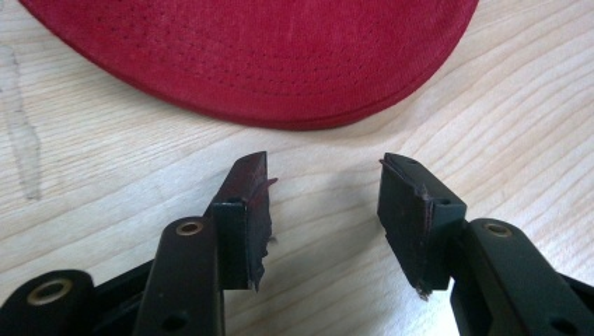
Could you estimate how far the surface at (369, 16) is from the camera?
Roughly 12.8cm.
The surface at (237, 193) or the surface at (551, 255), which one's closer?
The surface at (237, 193) is nearer.
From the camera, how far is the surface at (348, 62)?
Close to 12.2cm.
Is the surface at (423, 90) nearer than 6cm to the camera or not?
no
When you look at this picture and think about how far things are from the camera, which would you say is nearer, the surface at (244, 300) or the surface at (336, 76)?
the surface at (244, 300)
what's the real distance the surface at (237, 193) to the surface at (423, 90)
10.3cm or so.
